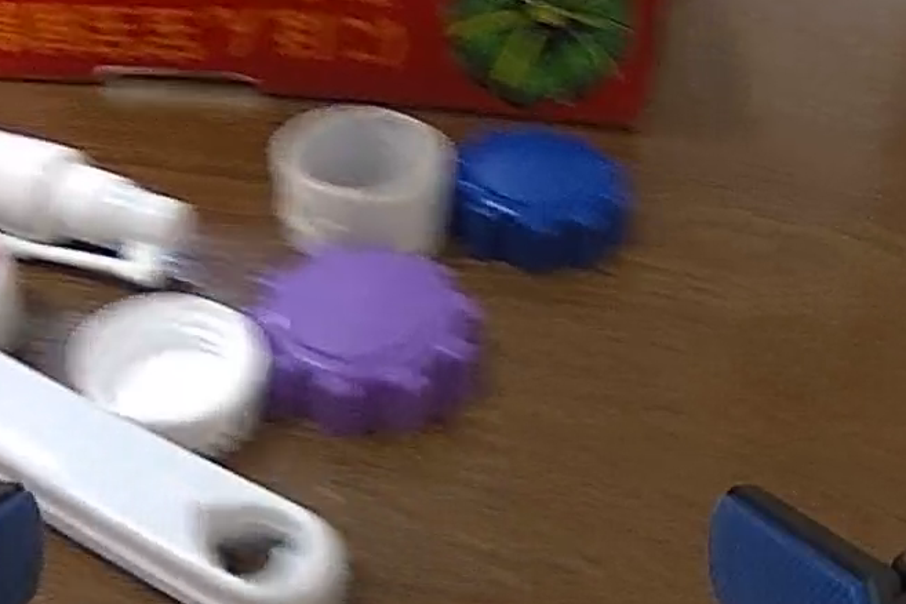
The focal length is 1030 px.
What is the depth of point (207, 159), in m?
0.323
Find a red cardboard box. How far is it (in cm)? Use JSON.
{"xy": [240, 29], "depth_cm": 33.7}
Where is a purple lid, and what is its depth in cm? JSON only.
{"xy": [371, 339], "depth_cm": 23.1}
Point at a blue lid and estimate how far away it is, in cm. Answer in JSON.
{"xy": [544, 195], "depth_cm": 27.8}
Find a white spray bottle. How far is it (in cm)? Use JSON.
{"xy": [26, 174], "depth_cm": 26.9}
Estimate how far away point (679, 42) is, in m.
0.400
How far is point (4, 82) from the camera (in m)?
0.365
